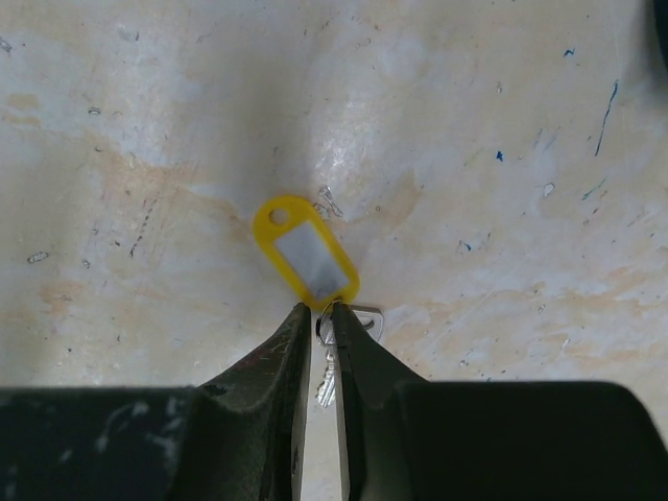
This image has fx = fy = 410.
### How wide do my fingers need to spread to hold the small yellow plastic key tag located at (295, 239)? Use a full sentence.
For the small yellow plastic key tag located at (295, 239), the width is 22 millimetres.

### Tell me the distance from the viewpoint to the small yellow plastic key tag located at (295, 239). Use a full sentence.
From the lens, the small yellow plastic key tag located at (295, 239) is about 136 millimetres away.

